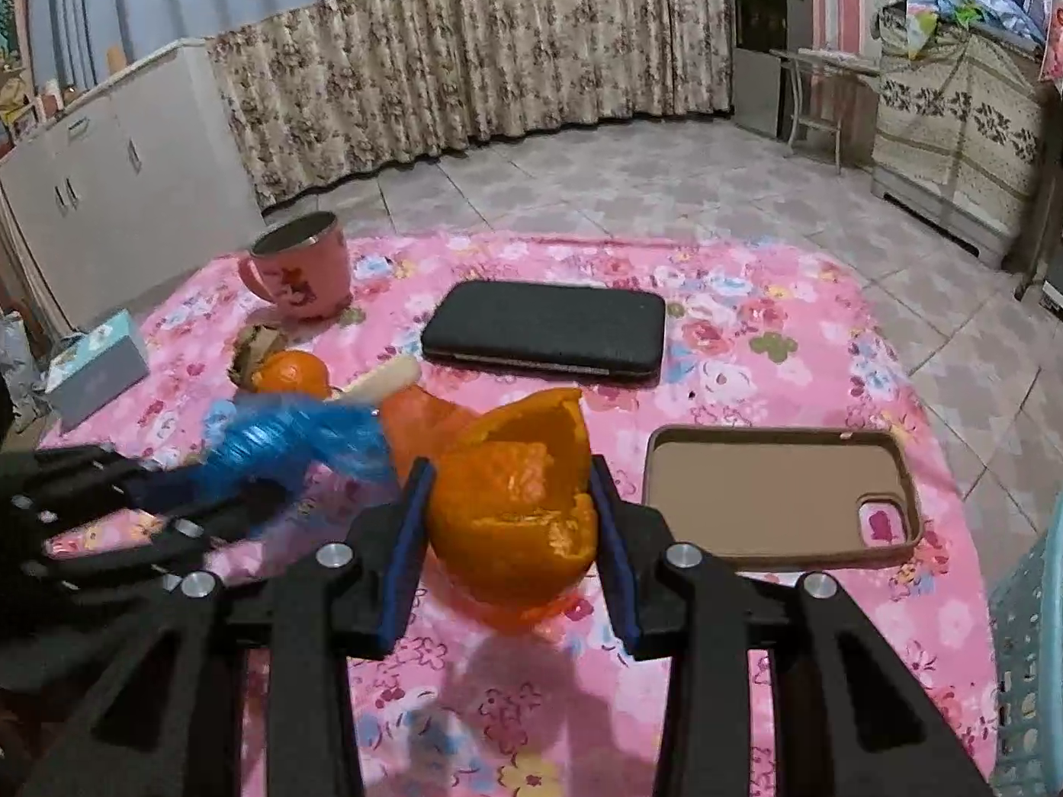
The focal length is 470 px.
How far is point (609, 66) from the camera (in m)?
2.200
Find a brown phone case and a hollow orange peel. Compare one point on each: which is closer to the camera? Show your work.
Brown phone case: at (771, 493), depth ≈ 19.0 cm
Hollow orange peel: at (512, 507), depth ≈ 9.0 cm
Depths: 9.0 < 19.0
Closer: hollow orange peel
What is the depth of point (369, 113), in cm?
199.4
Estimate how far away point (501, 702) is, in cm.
13.9
